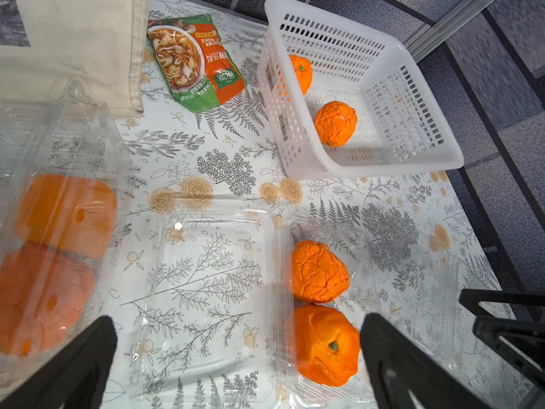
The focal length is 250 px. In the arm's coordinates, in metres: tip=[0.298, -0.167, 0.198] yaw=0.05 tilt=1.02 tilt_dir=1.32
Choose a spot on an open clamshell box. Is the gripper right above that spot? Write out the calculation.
Open clamshell box: pixel (202, 289)
Where the gripper would land: (152, 324)
Error right in the image ~ 0.047 m
Error up in the image ~ 0.032 m
Image right, in the arm's axes = (cos(yaw), sin(yaw)) = (cos(0.05), sin(0.05)) = (0.999, 0.050)
Image up, in the arm's axes = (-sin(yaw), cos(yaw)) = (-0.050, 0.999)
Move = error right * image right + error up * image up = 0.047 * (0.999, 0.050) + 0.032 * (-0.050, 0.999) = (0.045, 0.034) m
Goal = tip + move = (0.298, -0.167) + (0.045, 0.034) = (0.343, -0.133) m
Length of the move = sqrt(0.045**2 + 0.034**2) = 0.056 m
Lined up (within 0.02 m)? 0.056 >= 0.02, so no
